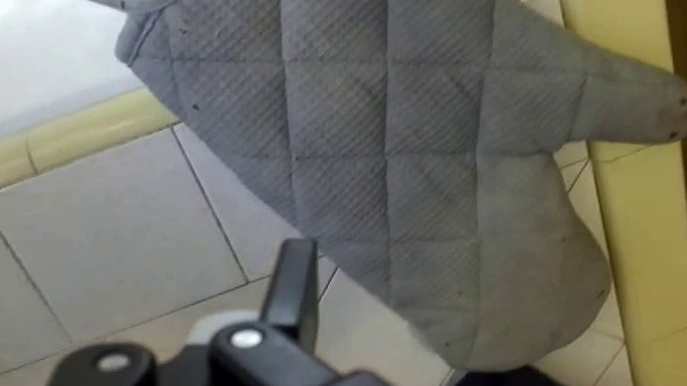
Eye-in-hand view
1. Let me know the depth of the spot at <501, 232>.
Around 39.5 cm
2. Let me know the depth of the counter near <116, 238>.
Around 41.3 cm
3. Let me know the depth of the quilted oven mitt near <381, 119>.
Around 36.1 cm
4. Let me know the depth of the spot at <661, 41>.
Around 39.4 cm
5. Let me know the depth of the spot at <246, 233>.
Around 42.2 cm
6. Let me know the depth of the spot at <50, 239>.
Around 40.9 cm
